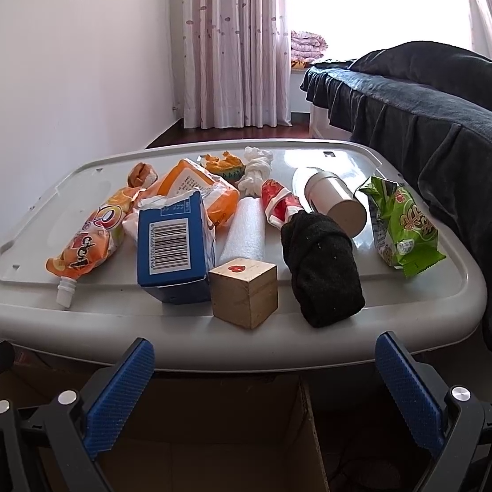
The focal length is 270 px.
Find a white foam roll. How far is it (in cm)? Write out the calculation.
Location: (246, 230)
Endpoints: (228, 229), (264, 231)
Size in the image = sqrt((264 - 228)^2 + (231 - 229)^2) = 36 px
Physical size: about 3.4 cm
Depth = focal length * physical size / size in the image = 270 * 3.4 / 36 = 25.5 cm
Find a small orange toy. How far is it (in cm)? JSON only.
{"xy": [225, 165], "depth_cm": 35.4}
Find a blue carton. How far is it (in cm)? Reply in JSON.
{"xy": [174, 248], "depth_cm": 17.6}
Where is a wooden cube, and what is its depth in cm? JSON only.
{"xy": [243, 292], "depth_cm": 16.9}
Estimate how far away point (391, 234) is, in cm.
20.7
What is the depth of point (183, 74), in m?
1.61
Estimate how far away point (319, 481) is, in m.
0.15
